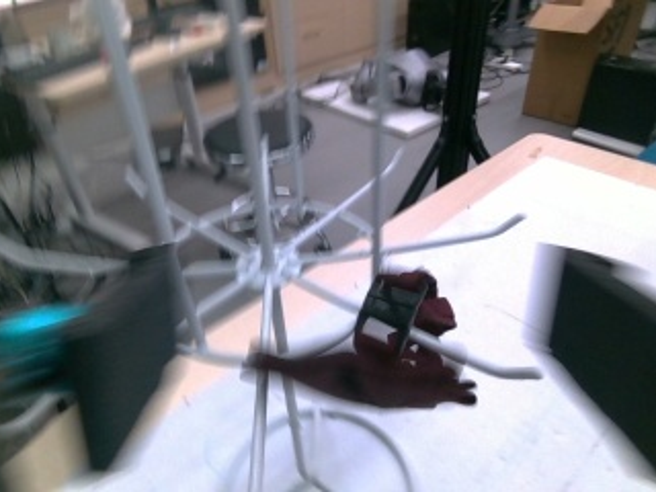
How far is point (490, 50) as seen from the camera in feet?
10.814

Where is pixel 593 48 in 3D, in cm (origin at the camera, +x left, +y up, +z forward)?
(-118.5, 88.4, 200.1)

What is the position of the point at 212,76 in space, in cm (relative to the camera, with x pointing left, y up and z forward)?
(66.4, 96.8, 252.6)

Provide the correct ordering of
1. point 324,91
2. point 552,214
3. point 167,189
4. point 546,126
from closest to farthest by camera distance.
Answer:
point 552,214
point 167,189
point 546,126
point 324,91

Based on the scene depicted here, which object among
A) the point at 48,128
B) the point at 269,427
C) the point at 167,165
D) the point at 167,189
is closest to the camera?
the point at 269,427

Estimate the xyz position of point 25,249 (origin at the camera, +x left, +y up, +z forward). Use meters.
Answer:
(0.996, -0.010, 1.433)

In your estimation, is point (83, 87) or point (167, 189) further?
point (167, 189)

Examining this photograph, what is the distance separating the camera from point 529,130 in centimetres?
224.9

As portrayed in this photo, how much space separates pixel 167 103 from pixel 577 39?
183.4 centimetres

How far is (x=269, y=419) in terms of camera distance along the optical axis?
0.351 m

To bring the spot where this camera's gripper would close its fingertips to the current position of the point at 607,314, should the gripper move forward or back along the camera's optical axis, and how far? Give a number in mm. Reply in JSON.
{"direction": "back", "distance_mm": 39}

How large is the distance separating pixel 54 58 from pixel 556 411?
150.1 centimetres

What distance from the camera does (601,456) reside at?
1.045ft

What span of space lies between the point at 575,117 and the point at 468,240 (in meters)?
2.117

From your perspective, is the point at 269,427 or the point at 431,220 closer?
the point at 269,427

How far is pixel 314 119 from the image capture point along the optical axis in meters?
2.465

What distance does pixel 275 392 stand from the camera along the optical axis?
0.372 metres

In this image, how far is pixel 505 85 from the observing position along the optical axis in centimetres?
275.6

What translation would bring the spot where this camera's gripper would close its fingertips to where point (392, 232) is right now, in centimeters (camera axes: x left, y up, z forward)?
(-7.3, 2.4, 44.0)

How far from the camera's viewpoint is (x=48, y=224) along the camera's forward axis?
5.761 feet

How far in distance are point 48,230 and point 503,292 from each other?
1.814 meters

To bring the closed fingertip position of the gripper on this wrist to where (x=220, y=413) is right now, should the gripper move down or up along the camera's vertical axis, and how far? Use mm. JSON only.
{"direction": "down", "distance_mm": 128}

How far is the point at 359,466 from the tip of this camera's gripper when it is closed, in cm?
25.7

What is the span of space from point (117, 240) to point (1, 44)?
0.694 metres

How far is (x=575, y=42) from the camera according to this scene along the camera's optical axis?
203.6cm

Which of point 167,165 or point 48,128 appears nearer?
point 48,128

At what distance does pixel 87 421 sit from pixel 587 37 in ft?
8.089
